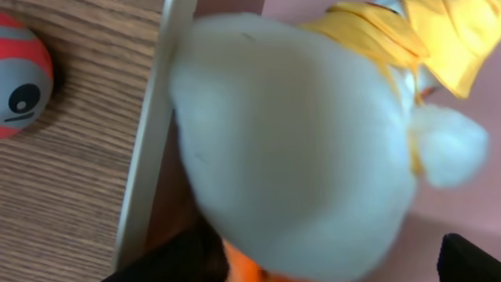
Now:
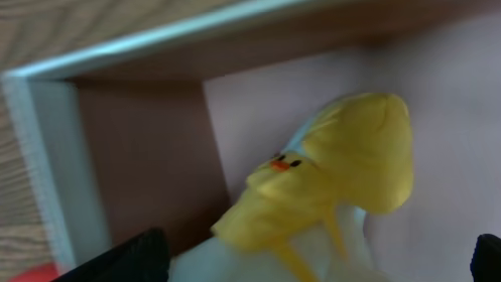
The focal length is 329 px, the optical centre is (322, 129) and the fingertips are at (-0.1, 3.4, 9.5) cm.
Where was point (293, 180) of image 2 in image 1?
[395, 22]
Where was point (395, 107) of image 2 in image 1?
out of view
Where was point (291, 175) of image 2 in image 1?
[393, 17]
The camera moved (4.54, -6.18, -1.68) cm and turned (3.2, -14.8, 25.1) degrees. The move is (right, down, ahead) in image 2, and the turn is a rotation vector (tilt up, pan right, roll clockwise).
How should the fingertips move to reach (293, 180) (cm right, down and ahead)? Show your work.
Match in image 1: (395, 22)
Lens distortion: small
With the camera's turn undone = (395, 22) rotated by (-3.2, 14.8, -25.1) degrees = (433, -6)
Disparity in y = -6 - 180 = -186 px
Pixels from centre = -6 - 129 = -135 px
Depth = (focal length × move down - pixels from centre × move ahead) / disparity = (329 × (-6.18) - (-135) × (-1.68)) / (-186) = (-2033.22 - 226.8) / (-186) = -2260.02 / (-186) = 12.2 cm
Right of the camera = (x - centre x) × depth / focal length = (293 - 322) × 12.2 / 329 = -1.1 cm
Down from the camera = (y - centre y) × depth / focal length = (180 - 129) × 12.2 / 329 = 1.9 cm
Offset = (right, down, depth) - fingertips = (-1.1, 1.9, 12.2) - (-0.1, 3.4, 9.5) = (-1.0, -1.5, 2.7) cm
Between the fingers? no
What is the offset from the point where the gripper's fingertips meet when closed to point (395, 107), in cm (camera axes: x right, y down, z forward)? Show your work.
Match in image 1: out of view, so can't triangulate
Estimated depth ≈ 12.1 cm
Right of the camera = (x - centre x) × depth / focal length = (395 - 322) × 12.1 / 329 = 2.7 cm
Down from the camera = (y - centre y) × depth / focal length = (107 - 129) × 12.1 / 329 = -0.8 cm
Offset = (right, down, depth) - fingertips = (2.7, -0.8, 12.1) - (-0.1, 3.4, 9.5) = (2.8, -4.2, 2.6) cm
Between the fingers? no
